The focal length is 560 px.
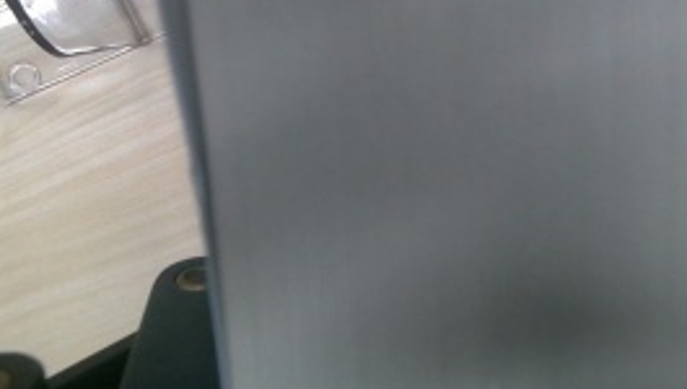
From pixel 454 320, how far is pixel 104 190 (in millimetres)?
282

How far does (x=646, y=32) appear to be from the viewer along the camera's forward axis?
5.0cm

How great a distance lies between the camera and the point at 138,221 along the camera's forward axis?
0.31 m

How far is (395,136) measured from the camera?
0.172 ft

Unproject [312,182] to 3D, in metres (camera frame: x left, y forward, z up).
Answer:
(0.003, 0.053, 0.001)

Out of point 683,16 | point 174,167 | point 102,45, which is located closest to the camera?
point 683,16

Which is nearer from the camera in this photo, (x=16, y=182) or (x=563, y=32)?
(x=563, y=32)

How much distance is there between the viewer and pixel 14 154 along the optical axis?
0.29 m

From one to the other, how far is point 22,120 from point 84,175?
0.04 m

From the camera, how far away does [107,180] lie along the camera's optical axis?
0.30m

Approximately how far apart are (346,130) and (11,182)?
29.9 centimetres

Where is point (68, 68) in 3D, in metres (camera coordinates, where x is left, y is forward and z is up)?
(0.141, 0.281, 0.064)

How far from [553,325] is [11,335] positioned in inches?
13.39

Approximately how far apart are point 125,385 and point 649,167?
0.202 ft

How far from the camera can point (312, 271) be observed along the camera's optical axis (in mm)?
56

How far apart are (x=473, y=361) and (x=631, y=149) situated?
26 mm

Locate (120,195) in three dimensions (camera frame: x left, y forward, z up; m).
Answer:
(0.121, 0.304, 0.000)

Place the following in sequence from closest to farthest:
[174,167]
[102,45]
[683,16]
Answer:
[683,16]
[102,45]
[174,167]

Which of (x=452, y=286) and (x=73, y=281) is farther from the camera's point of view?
(x=73, y=281)

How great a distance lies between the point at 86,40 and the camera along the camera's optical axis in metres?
0.28

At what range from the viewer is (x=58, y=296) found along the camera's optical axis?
0.32 meters

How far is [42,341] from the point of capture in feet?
1.06

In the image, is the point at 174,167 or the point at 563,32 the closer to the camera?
the point at 563,32
